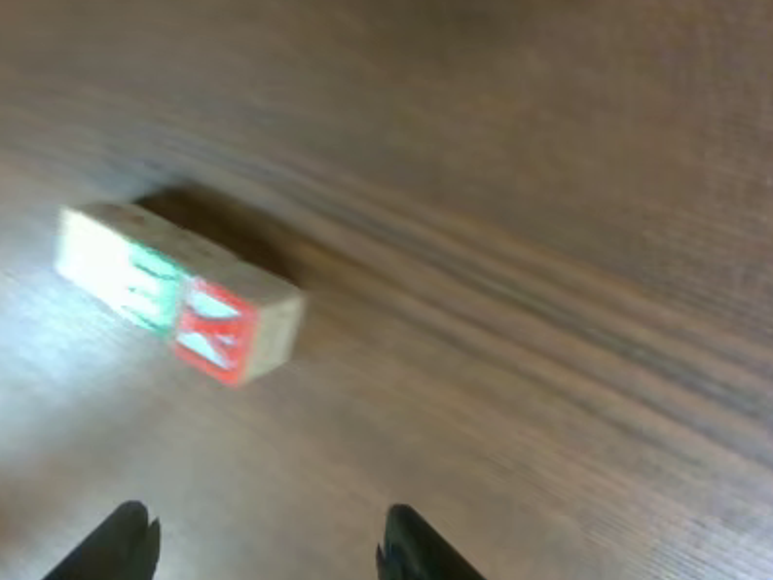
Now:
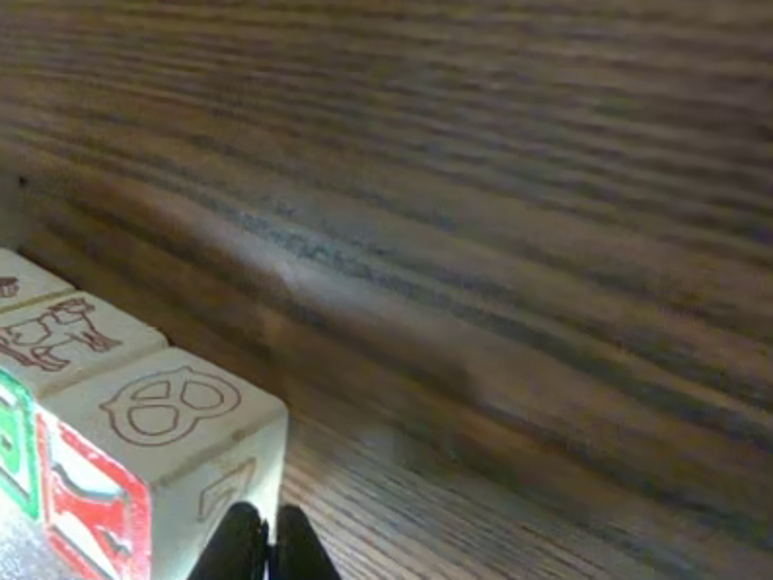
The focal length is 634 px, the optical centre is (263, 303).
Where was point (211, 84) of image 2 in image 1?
[293, 138]
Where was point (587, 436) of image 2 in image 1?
[438, 298]
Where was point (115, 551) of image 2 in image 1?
[225, 348]
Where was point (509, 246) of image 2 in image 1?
[417, 223]
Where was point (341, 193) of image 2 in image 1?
[350, 195]
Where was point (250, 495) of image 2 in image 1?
[289, 330]
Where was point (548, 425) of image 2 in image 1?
[424, 294]
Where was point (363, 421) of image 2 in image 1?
[346, 297]
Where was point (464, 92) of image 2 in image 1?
[407, 163]
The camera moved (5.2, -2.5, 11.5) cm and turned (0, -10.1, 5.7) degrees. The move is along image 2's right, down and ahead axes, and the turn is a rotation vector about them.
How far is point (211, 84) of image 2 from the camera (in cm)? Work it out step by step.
Same point in image 1: (293, 138)
Lens distortion: small
Without the rotation = (293, 138) rotated by (0, 10.1, -5.7) degrees = (390, 127)
Shift in x = 390 - 211 = 179 px
Pixels from centre = 390 - 263 = 127 px
Depth = (focal length * move right - pixels from centre * move ahead) / shift = (634 * 5.2 - 127 * 11.5) / 179 = (3296.8 - 1460.5) / 179 = 1836.3 / 179 = 10.3 cm
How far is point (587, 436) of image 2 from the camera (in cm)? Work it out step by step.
Same point in image 1: (438, 298)
Lens distortion: small
Without the rotation = (438, 298) rotated by (0, 10.1, -5.7) degrees = (564, 273)
Shift in y = 273 - 436 = -163 px
Pixels from centre = 273 - 303 = -30 px
Depth = (focal length * move down - pixels from centre * move ahead) / shift = (634 * (-2.5) - (-30) * 11.5) / (-163) = (-1585 - (-345)) / (-163) = -1240 / (-163) = 7.6 cm
